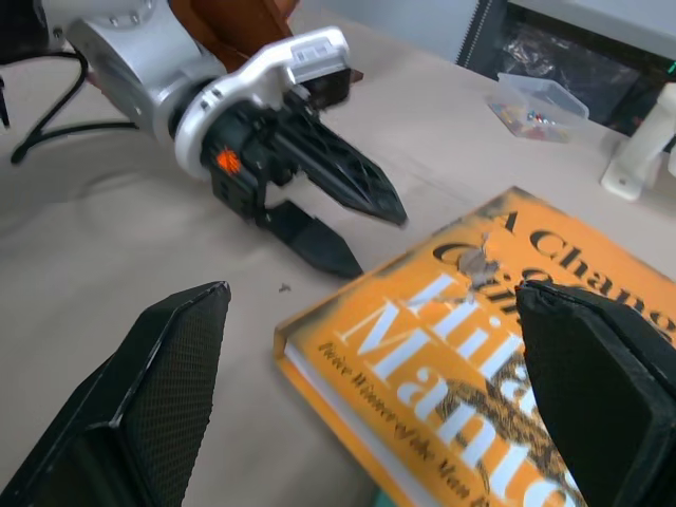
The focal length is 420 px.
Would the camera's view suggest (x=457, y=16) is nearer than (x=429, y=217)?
No

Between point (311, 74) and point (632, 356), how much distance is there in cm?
22.1

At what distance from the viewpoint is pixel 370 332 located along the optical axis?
203 millimetres

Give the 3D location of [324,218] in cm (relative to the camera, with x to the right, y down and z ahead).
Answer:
(-0.5, -2.9, 33.2)

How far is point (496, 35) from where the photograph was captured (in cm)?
86.0

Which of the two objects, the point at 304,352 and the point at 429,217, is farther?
the point at 429,217

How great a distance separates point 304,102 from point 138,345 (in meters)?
0.19

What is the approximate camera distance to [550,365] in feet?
0.28

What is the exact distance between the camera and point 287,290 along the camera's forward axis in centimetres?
27.4

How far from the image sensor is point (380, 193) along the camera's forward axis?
0.721 ft

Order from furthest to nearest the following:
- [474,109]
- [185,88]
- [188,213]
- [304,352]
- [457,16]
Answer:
[457,16] → [474,109] → [188,213] → [185,88] → [304,352]

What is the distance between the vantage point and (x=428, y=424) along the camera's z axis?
17.7cm

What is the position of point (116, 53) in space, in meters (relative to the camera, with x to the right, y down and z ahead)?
(-0.118, -0.110, 0.225)

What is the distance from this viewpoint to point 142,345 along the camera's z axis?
6.9cm

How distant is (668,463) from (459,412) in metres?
0.13

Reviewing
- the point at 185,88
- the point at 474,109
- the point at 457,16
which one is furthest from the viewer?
the point at 457,16

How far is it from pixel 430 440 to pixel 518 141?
18.17 inches

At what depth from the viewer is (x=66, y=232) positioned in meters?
0.28

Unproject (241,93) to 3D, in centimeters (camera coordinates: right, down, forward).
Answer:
(-5.1, -9.1, 23.4)

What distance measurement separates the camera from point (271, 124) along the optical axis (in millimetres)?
226

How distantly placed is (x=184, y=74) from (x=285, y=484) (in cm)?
22.8

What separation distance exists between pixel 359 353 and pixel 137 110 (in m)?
0.20

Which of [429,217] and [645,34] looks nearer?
[429,217]
